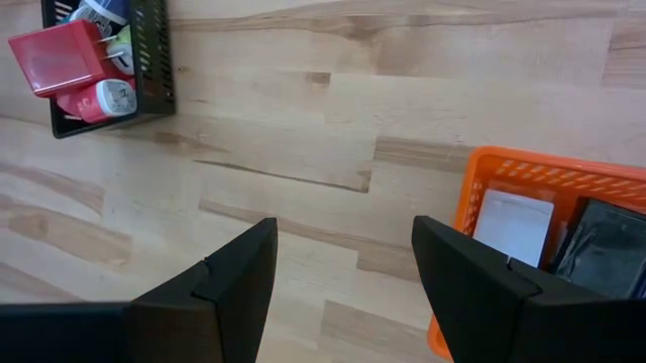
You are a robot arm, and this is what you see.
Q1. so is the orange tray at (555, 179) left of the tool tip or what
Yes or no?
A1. no

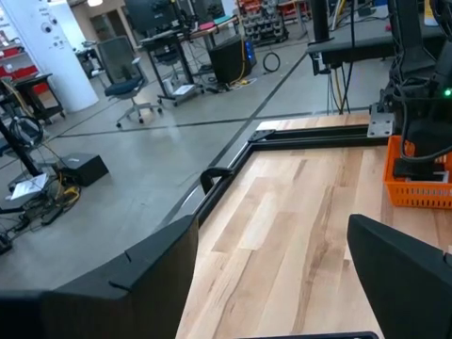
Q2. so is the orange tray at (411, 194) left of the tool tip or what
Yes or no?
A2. no

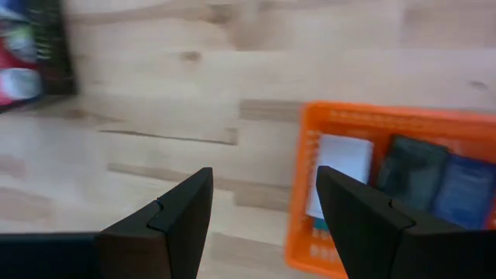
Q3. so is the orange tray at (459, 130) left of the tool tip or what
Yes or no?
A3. no

